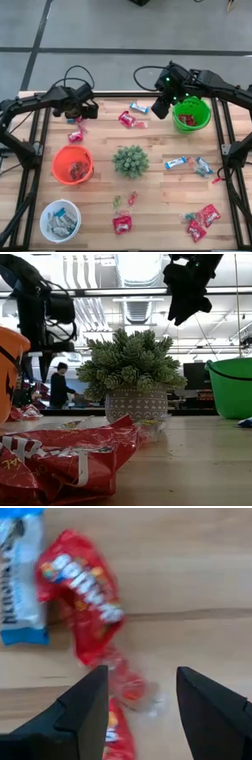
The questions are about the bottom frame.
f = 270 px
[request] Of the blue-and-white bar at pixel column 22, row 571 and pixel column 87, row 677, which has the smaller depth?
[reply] pixel column 87, row 677
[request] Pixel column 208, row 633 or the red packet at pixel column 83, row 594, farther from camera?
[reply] pixel column 208, row 633
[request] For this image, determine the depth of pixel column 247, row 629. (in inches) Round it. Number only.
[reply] 8
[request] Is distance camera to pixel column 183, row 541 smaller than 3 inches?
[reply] no
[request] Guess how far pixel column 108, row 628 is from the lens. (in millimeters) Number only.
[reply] 169
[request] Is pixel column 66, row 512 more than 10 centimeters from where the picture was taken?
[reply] yes
